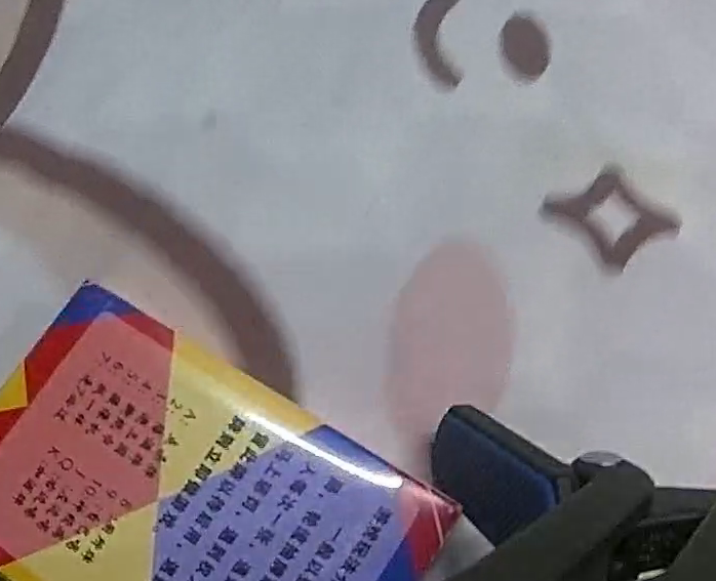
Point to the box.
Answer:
(184, 473)

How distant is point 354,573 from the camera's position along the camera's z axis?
0.459ft

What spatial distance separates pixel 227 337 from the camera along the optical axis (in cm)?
17.5

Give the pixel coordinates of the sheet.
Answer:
[286,105]

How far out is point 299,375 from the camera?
17.3 centimetres

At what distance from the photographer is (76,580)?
13.3 centimetres
